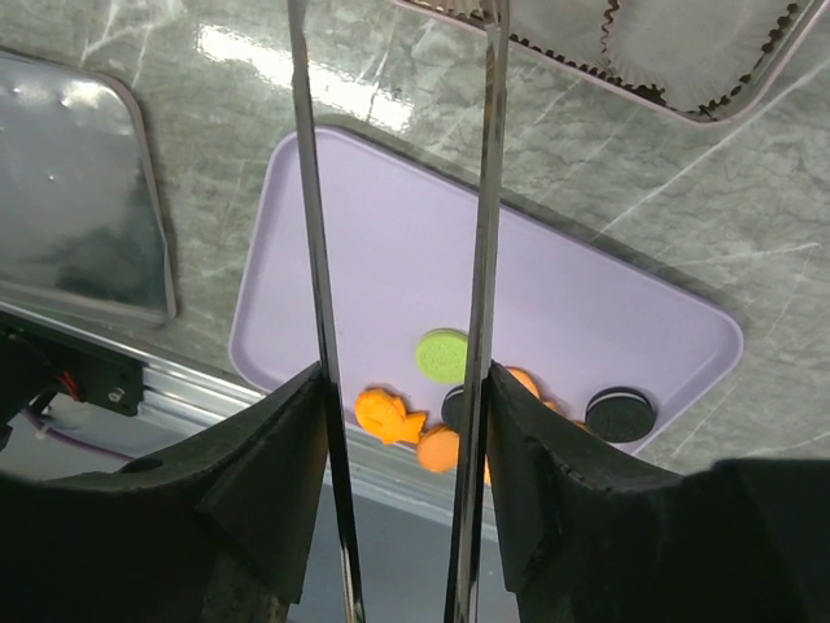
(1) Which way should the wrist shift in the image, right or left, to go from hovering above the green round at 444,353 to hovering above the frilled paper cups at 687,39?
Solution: Right
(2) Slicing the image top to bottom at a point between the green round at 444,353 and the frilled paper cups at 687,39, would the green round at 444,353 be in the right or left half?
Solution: Left
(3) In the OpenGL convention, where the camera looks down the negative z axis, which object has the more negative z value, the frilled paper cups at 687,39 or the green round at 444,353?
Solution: The green round
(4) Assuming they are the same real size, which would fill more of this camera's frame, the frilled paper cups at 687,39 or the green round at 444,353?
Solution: The frilled paper cups
